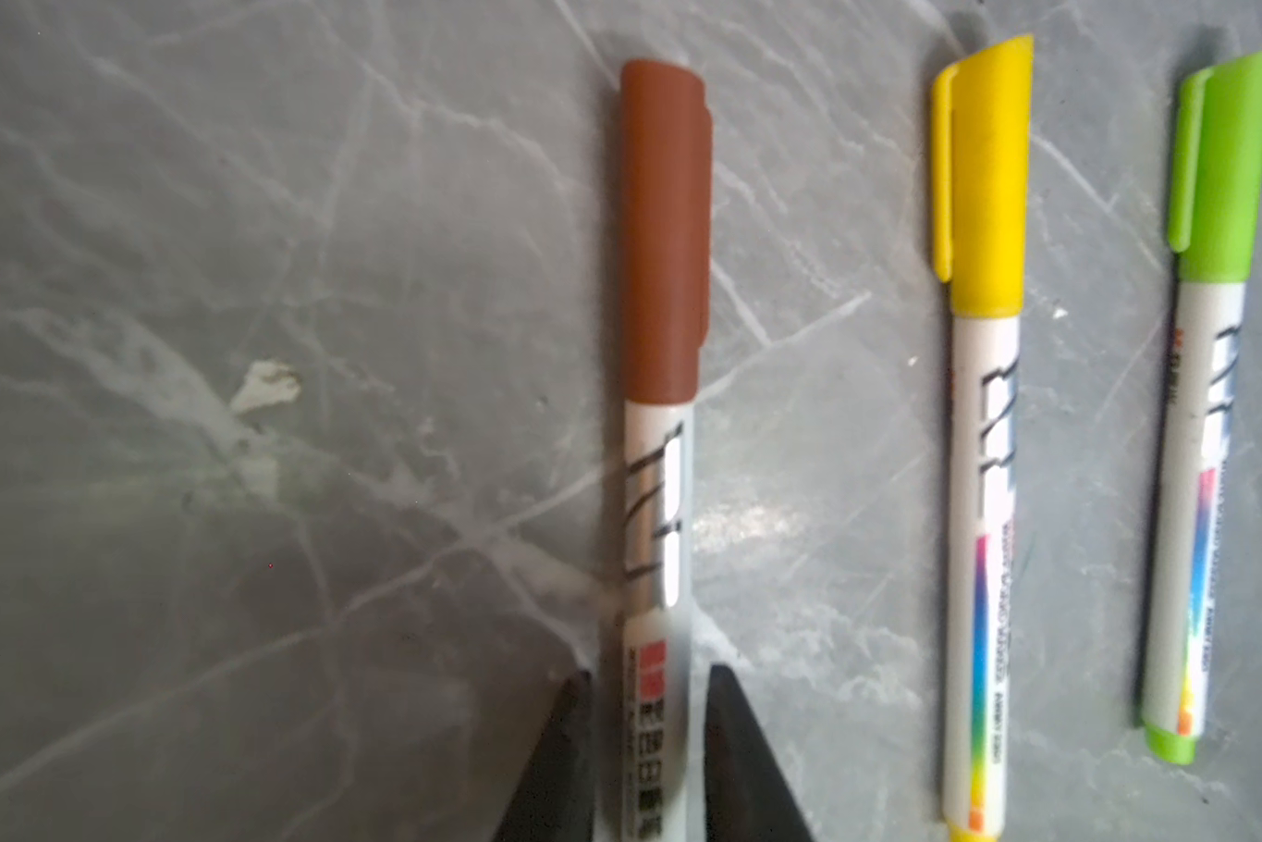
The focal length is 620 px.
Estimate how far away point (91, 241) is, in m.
0.07
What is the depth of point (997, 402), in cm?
10.7
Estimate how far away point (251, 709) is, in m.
0.08
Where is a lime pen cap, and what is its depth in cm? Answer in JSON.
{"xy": [1225, 94], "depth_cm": 11.9}
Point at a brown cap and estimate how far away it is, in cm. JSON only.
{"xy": [665, 217], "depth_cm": 8.3}
